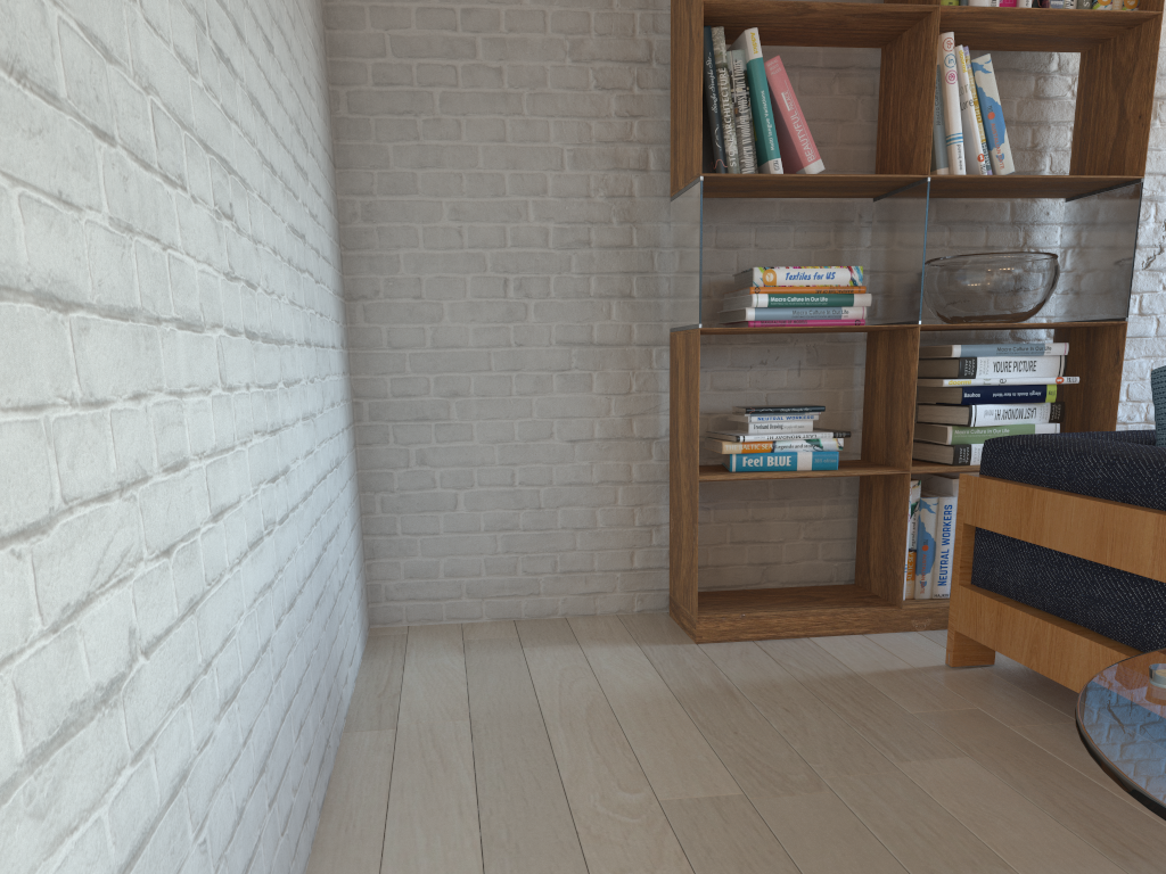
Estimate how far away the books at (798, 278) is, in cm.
300.2
